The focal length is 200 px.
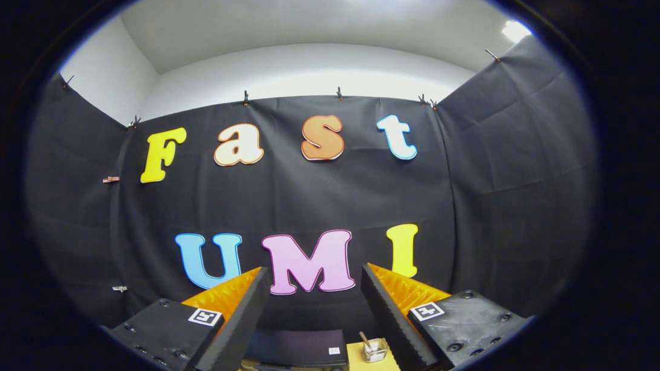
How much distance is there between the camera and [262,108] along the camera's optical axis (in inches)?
35.94

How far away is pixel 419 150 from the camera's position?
0.973m

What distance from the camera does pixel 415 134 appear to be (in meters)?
1.007

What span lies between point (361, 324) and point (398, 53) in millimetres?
3318

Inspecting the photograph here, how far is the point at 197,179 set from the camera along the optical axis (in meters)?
0.737

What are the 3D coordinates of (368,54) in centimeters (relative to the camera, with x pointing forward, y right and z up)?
(195.6, 54.0, 191.1)

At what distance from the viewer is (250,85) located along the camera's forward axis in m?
1.560

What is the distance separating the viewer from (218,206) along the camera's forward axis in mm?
726

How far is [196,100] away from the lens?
56.58 inches

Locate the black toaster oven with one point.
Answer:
(297, 358)

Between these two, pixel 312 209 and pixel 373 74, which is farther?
pixel 373 74

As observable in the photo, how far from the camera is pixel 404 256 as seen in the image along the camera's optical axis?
78.4cm

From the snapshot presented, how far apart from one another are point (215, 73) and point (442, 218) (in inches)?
99.10

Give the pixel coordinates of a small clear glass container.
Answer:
(374,350)

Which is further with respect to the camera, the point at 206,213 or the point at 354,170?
the point at 354,170

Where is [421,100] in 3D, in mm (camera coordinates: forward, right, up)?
(1129, 639, 656)

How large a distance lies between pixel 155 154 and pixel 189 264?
66.3 cm

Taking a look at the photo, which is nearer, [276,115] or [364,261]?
[364,261]

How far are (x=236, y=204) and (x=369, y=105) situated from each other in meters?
0.914
